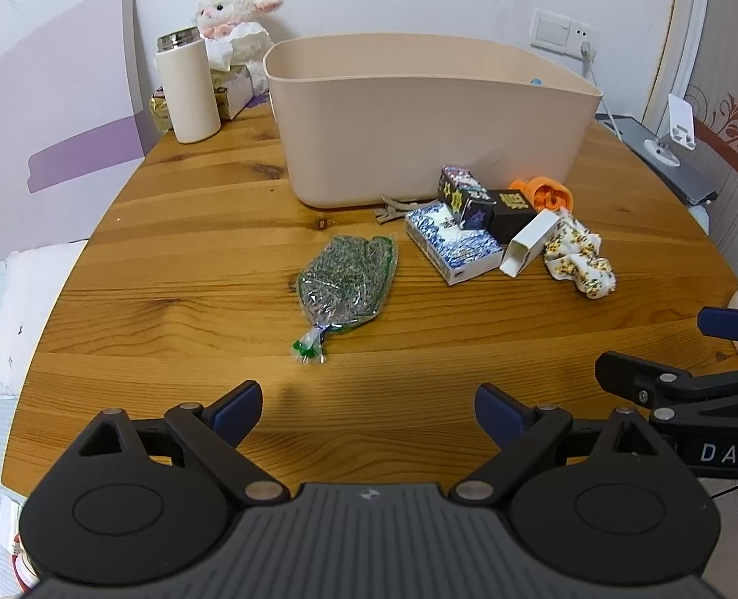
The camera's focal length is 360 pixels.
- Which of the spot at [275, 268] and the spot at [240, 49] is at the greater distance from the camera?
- The spot at [240, 49].
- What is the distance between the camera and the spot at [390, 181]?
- Roughly 271 millimeters.
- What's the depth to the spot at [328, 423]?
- Roughly 184 millimeters.
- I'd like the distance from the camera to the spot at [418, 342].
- Roughly 216 millimeters.
